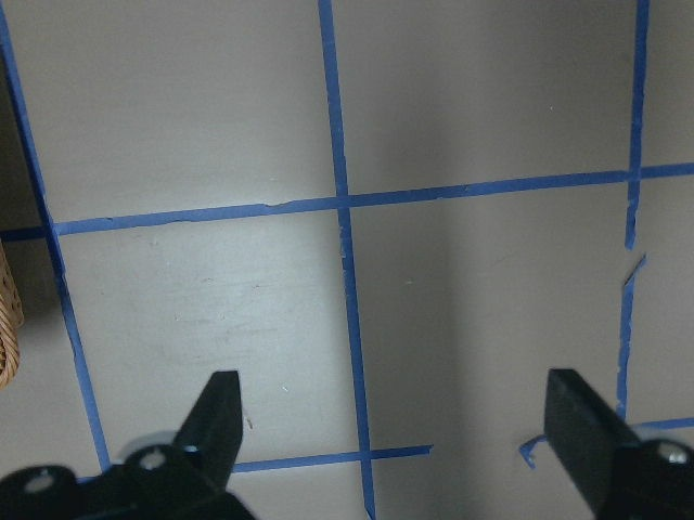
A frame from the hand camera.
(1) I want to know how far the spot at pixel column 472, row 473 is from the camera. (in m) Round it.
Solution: 0.48 m
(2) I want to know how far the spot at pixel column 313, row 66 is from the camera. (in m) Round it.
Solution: 0.38 m
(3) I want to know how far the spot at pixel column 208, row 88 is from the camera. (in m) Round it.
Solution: 0.38 m
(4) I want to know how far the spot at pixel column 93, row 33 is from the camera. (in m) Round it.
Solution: 0.37 m
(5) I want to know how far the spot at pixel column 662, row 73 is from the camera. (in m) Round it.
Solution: 0.39 m
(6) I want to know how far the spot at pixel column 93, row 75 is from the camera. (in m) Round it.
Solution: 0.38 m
